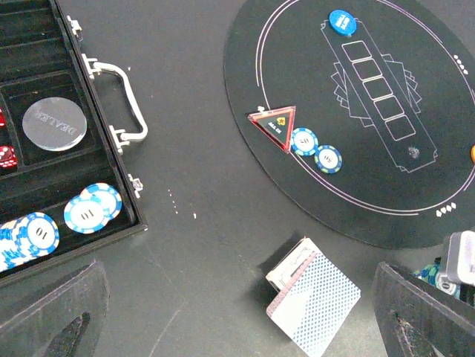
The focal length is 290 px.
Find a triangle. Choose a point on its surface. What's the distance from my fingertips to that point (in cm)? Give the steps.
Where the fingertips would meet: at (240, 281), depth ≈ 9.6 cm
Triangle: at (274, 123), depth ≈ 38.4 cm
Ahead = object depth - fingertip depth = 38.4 - 9.6 = 28.8 cm
Right of the fingertips ≈ 4.8 cm
Down from the fingertips ≈ -10.9 cm
Distance = √(ahead² + right² + down²) = √(28.8² + 4.8² + (-10.9)²) = 31.2 cm
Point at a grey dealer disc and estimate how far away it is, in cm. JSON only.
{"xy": [55, 124], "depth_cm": 30.9}
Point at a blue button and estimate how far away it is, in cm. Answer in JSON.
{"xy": [342, 21], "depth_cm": 47.0}
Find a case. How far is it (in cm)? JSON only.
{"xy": [43, 62], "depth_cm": 32.2}
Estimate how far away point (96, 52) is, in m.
0.360
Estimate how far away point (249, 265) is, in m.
0.327
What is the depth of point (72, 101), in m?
0.320
